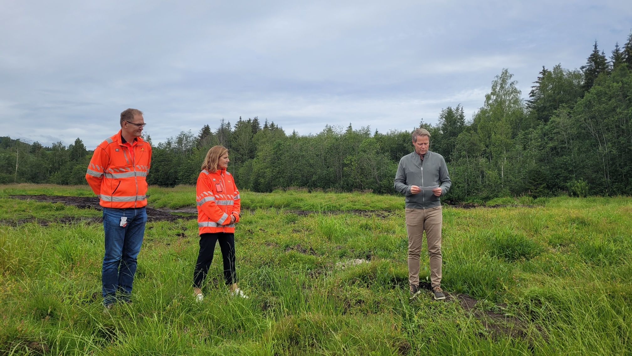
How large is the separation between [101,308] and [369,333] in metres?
2.94

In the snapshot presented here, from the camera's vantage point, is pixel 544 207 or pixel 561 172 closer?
pixel 544 207

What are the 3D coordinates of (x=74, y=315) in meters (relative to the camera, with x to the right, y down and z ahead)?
(-2.46, 1.40, 3.24)

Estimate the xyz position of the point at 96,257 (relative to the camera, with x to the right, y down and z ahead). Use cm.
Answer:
(-361, 131, 521)

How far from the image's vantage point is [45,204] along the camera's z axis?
1666cm

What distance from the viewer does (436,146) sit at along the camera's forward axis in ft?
173

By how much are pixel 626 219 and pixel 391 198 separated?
15400mm

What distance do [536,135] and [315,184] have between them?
2760 cm

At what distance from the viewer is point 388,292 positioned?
4273 mm

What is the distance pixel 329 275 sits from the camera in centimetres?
479

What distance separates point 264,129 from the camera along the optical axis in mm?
78250

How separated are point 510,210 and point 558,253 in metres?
10.6

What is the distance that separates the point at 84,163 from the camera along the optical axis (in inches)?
2586

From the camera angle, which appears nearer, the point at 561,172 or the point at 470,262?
the point at 470,262

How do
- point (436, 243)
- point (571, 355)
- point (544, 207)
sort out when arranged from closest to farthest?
1. point (571, 355)
2. point (436, 243)
3. point (544, 207)

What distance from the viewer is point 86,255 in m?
5.19

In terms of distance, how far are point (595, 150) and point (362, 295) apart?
36874 mm

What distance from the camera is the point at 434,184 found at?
441cm

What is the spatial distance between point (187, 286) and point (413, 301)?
2.83 m

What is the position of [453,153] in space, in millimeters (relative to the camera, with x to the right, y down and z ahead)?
(19971, -3575, 46125)

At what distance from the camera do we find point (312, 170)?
47250 mm

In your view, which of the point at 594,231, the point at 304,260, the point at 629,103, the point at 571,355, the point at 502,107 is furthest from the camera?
the point at 502,107

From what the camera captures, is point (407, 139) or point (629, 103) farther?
point (407, 139)
